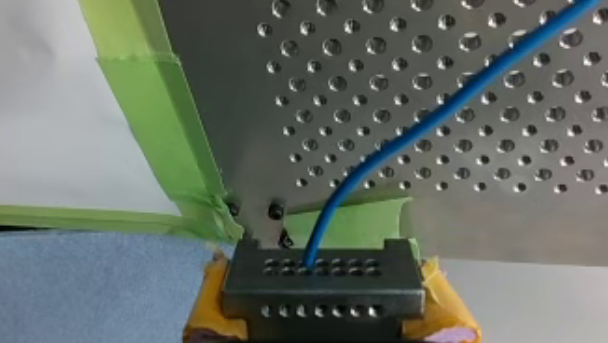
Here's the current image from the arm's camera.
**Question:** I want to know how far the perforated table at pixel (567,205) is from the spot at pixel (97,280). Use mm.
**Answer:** 355mm

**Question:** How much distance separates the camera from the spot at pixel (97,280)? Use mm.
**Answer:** 458mm

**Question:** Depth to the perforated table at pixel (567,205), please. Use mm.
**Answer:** 311mm

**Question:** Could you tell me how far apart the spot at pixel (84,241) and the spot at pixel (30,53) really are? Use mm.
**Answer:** 175mm

